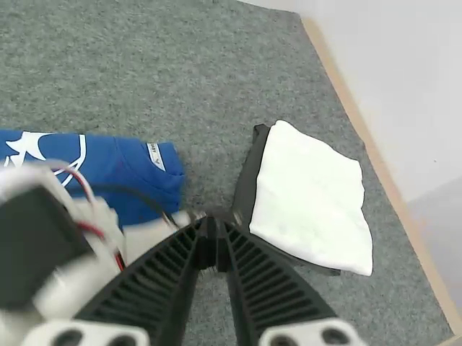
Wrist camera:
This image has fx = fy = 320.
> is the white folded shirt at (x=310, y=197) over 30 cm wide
No.
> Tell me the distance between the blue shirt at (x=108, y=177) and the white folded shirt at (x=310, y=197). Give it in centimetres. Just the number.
22.7
